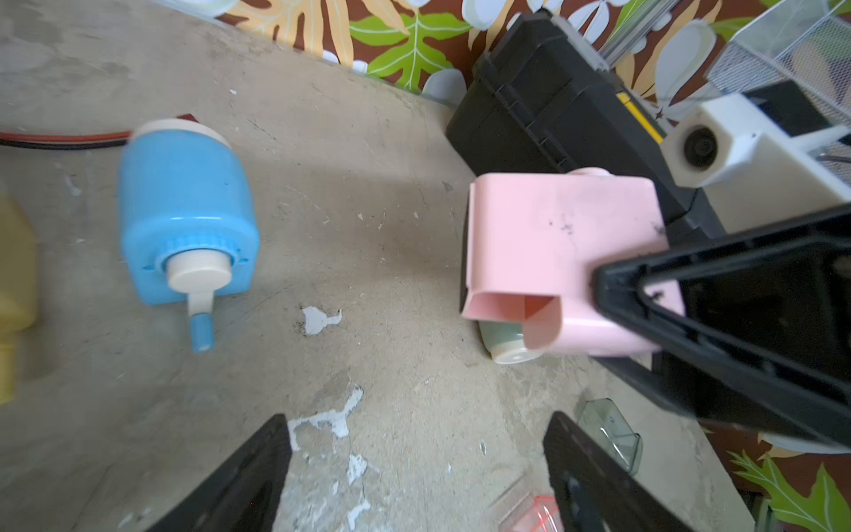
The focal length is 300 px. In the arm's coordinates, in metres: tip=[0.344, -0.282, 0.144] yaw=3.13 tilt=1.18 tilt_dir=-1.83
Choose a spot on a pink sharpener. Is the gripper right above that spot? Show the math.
Pink sharpener: pixel (551, 226)
Going straight down, the gripper lands at: (314, 463)
Offset right in the picture ≈ 0.035 m
Offset up in the picture ≈ 0.065 m
Picture right, in the arm's axes = (cos(yaw), sin(yaw)) = (cos(3.13), sin(3.13)) = (-1.000, 0.012)
Picture up, in the arm's axes = (-sin(yaw), cos(yaw)) = (-0.012, -1.000)
Move = offset right * picture right + offset up * picture up = 0.035 * (-1.000, 0.012) + 0.065 * (-0.012, -1.000) = (-0.036, -0.065) m
Goal = tip + move = (0.344, -0.282) + (-0.036, -0.065) = (0.308, -0.347) m
Length of the move = sqrt((-0.036)^2 + (-0.065)^2) = 0.074 m
Lined up (within 0.02 m)? 0.074 >= 0.02, so no
